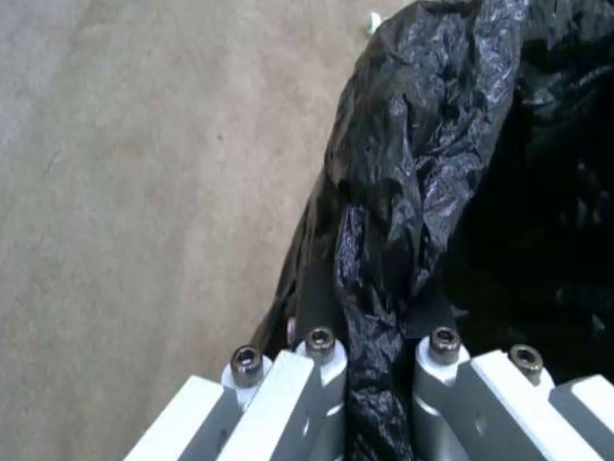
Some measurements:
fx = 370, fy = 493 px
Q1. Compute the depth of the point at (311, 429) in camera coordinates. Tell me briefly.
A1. Depth: 3.3 inches.

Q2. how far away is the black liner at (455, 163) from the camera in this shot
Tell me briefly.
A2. Roughly 4.4 inches from the viewpoint.

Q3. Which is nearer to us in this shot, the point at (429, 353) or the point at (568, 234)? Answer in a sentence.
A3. The point at (429, 353) is the nearer one.

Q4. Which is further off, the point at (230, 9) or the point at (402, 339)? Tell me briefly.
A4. Probably the point at (230, 9).

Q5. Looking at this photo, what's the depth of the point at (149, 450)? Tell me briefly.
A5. Somewhere near 2.8 inches.

